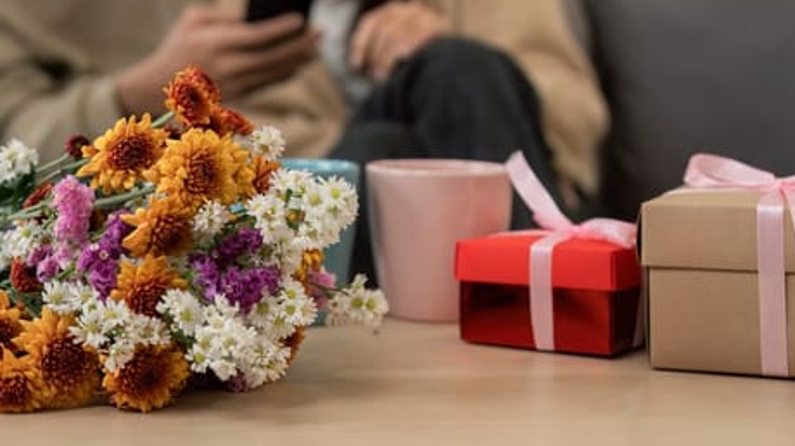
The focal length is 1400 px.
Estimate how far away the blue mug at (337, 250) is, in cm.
103.2
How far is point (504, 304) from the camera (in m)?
0.889
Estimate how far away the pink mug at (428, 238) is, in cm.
103.3
